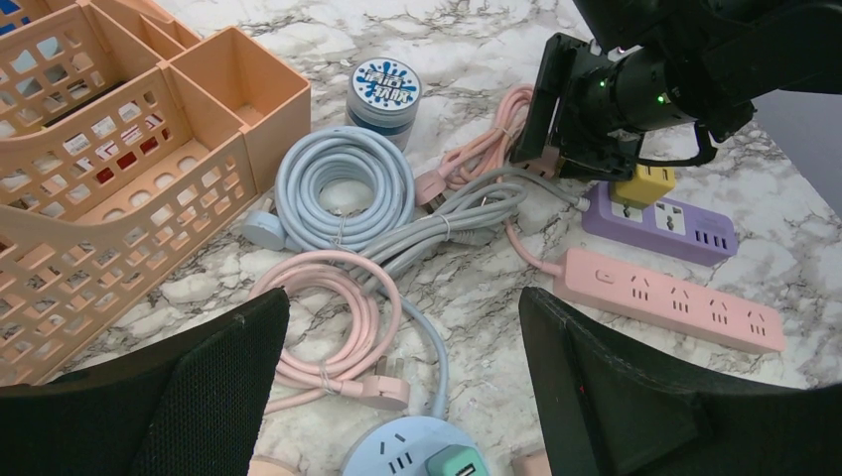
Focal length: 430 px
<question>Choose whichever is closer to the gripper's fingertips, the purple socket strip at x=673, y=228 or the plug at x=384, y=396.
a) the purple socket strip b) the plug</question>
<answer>b) the plug</answer>
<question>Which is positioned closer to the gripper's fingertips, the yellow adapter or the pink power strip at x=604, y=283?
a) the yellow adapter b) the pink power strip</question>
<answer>b) the pink power strip</answer>
